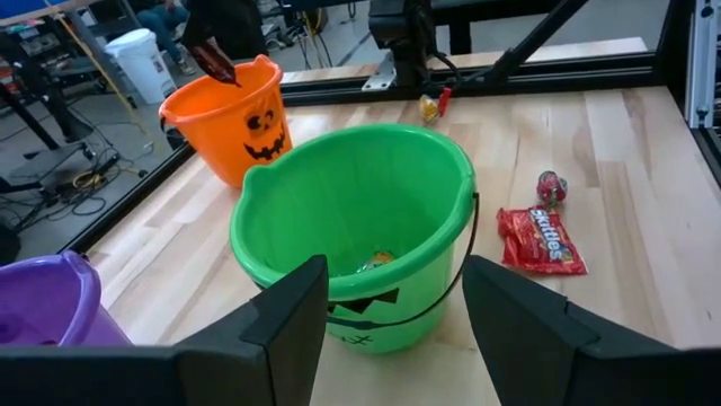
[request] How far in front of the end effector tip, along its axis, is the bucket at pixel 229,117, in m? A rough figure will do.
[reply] 0.34 m
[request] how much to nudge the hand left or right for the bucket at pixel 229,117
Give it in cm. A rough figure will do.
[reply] left by 17 cm
